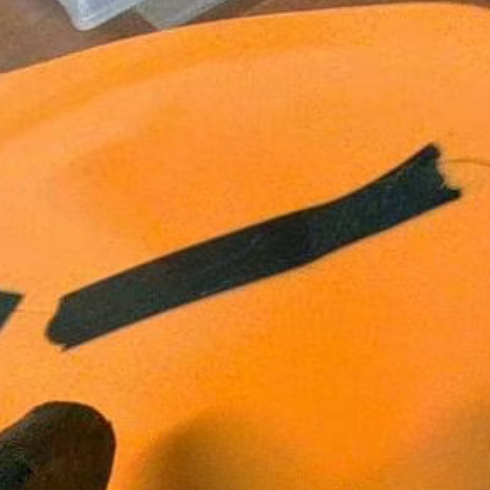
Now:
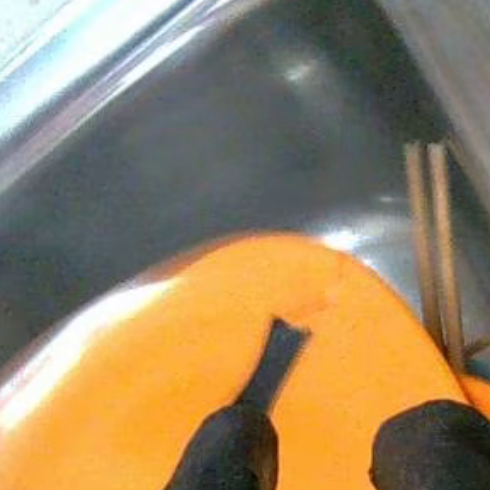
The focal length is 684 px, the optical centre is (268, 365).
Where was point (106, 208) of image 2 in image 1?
out of view
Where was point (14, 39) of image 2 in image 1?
out of view
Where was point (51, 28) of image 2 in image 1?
out of view
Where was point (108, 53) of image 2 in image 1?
out of view
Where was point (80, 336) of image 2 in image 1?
out of view
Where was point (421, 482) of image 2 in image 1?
on the gripper
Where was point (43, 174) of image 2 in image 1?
out of view
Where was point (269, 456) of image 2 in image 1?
on the gripper
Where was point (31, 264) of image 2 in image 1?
out of view
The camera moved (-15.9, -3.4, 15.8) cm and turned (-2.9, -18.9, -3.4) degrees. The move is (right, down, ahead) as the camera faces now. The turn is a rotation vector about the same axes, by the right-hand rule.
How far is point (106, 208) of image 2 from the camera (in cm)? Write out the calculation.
In image 1: out of view, so can't triangulate
Estimated depth ≈ 38.9 cm
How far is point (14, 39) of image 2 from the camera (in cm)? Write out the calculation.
In image 1: out of view, so can't triangulate
Estimated depth ≈ 41.3 cm
